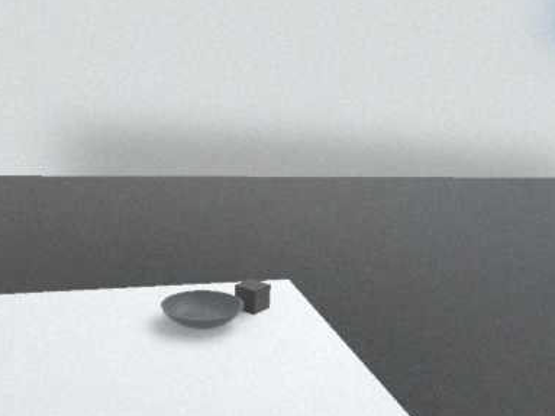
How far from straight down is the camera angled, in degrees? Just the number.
77
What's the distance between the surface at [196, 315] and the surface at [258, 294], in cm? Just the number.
9.2
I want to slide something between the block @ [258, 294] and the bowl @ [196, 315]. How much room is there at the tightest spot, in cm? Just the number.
1.0
